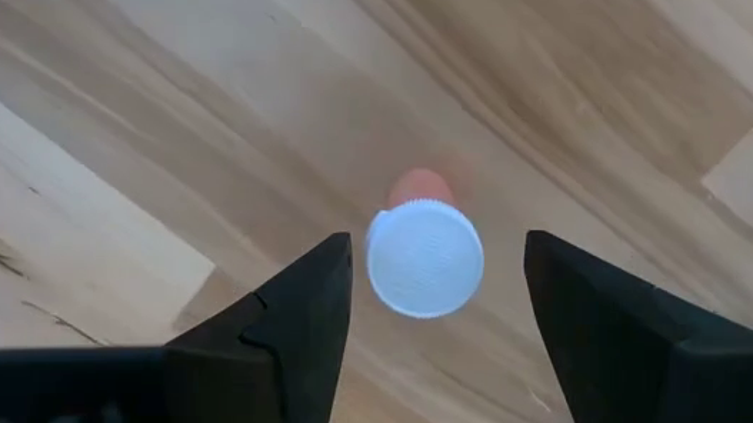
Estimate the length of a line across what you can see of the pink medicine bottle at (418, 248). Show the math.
Physical size ≈ 2.6 cm
Edge pixels: (369, 279), (468, 219)
Size in the image = √((468 − 369)² + (279 − 219)²) = 116 px
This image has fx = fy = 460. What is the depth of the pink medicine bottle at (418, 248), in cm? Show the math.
Depth = focal length × physical size / size in the image = 460 × 2.6 / 116 = 10.3 cm
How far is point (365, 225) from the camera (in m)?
0.17
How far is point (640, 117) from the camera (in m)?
0.16
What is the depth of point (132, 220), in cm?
16.7
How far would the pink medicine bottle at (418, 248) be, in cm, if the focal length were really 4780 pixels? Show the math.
Depth = focal length × physical size / size in the image = 4780 × 2.6 / 116 = 107.1 cm
